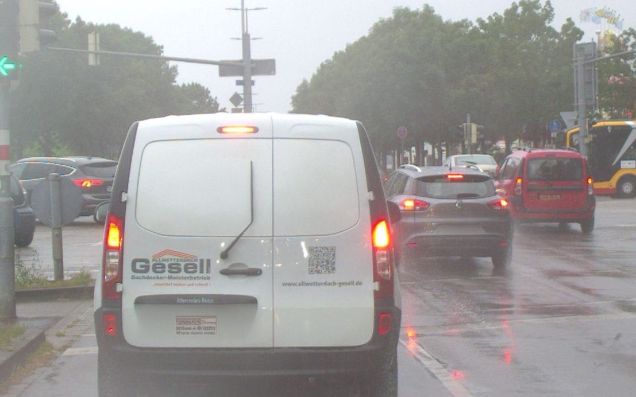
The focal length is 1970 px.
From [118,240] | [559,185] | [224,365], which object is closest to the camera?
[224,365]

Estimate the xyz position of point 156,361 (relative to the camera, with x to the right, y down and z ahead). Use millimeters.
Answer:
(-870, 873, 10576)

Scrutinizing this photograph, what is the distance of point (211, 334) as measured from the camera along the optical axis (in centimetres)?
1060

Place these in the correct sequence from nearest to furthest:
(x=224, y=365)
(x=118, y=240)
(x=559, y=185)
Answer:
(x=224, y=365), (x=118, y=240), (x=559, y=185)

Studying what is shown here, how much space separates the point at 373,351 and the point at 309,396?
0.43 metres

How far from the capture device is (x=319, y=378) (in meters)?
10.6

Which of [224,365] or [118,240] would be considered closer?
[224,365]

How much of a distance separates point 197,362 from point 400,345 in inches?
43.4

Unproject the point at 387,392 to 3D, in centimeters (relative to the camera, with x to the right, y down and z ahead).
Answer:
(38, 106, 1081)

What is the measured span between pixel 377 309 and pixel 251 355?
28.4 inches

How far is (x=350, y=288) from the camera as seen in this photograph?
420 inches

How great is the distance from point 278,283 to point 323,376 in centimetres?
56

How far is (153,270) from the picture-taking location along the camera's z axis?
10.6 m

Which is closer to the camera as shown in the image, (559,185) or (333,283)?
(333,283)

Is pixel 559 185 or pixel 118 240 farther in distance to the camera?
pixel 559 185

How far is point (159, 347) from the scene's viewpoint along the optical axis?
10.6m

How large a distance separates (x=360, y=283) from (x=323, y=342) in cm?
38

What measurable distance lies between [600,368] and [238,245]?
4.87 m

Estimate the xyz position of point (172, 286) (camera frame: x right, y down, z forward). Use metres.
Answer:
(-0.79, 0.47, 10.62)

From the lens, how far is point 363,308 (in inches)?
420

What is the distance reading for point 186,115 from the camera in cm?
1061

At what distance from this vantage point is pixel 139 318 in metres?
10.6

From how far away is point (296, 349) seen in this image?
34.8 feet
